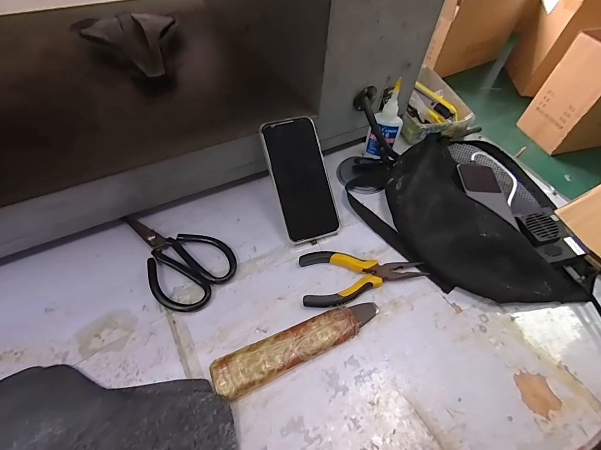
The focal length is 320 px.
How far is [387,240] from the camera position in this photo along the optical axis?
43.6cm

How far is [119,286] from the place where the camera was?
1.245ft

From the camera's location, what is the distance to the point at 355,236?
44.2 cm

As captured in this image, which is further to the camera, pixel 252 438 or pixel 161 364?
pixel 161 364

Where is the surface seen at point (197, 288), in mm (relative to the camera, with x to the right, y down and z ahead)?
(-124, 77, 385)

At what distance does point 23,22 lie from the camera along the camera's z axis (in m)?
0.567

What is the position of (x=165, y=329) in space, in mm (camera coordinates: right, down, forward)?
(-150, 117, 354)

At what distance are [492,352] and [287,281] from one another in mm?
245

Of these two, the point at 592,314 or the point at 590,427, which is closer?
the point at 590,427

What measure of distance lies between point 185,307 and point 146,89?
31.8 cm

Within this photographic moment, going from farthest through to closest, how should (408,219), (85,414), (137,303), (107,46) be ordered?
1. (107,46)
2. (408,219)
3. (137,303)
4. (85,414)

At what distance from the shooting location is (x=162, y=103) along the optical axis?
438mm

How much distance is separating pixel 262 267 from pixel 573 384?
0.364 meters

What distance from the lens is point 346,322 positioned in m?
0.351

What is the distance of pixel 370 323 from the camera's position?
0.368m

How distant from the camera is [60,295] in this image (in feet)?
1.221

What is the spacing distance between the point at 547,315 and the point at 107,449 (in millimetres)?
484

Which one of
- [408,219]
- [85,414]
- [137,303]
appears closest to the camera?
[85,414]

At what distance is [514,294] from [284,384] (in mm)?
293

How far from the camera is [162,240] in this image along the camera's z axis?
409 millimetres

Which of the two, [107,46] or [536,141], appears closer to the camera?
[107,46]

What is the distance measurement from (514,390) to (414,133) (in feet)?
1.293

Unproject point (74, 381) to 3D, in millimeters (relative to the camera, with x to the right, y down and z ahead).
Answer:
(-223, 155, 314)
